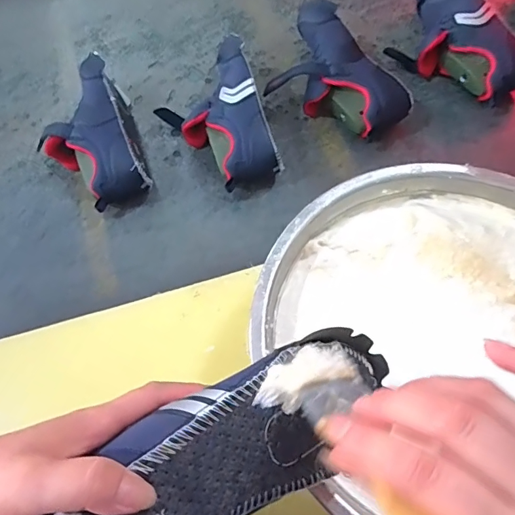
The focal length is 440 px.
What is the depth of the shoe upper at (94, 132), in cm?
60.5
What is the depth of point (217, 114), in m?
0.568
